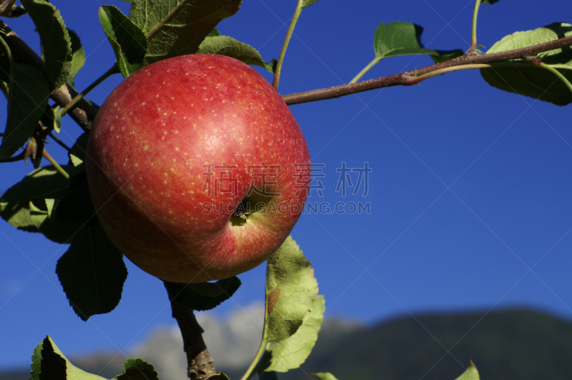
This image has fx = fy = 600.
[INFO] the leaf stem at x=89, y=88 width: 0.2 cm.
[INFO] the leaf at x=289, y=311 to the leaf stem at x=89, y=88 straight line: 11.2 cm.
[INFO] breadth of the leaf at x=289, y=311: 2.3 cm.
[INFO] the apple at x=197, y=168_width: 7.1 cm.
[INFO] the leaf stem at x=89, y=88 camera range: 20.9 cm.
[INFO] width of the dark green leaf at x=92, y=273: 2.6 cm.
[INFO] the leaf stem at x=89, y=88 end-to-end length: 2.6 cm.
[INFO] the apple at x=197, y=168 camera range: 18.0 cm.
